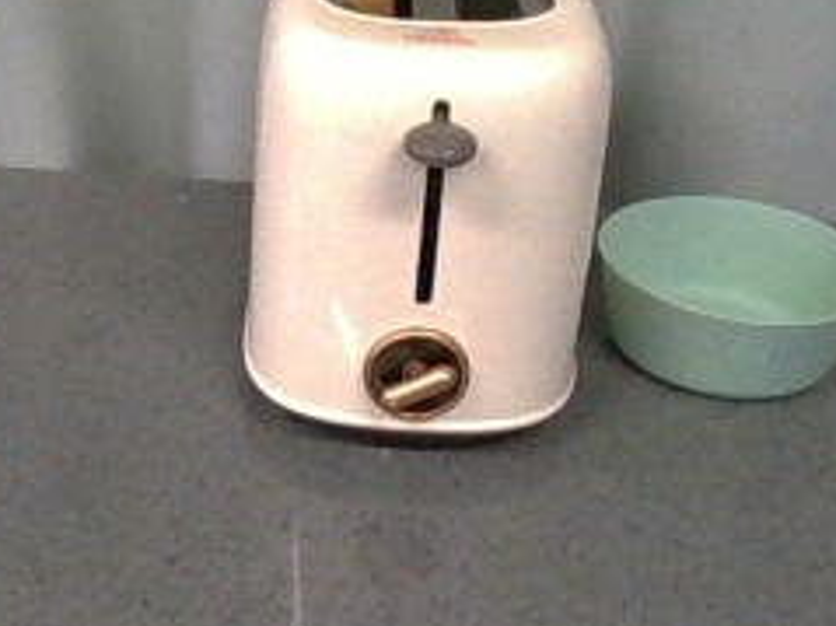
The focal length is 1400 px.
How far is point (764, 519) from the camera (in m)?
0.53
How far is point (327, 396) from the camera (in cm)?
54.1
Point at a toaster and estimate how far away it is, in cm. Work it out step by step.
Pixel: (428, 134)
Edges: (258, 161), (600, 179)
Size in pixels = √((600 - 258)² + (179 - 161)²) = 342 px
True size ≈ 12.4 cm
Depth = focal length · true size / size in pixels = 1400 · 12.4 / 342 = 50.8 cm
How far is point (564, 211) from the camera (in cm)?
50.0
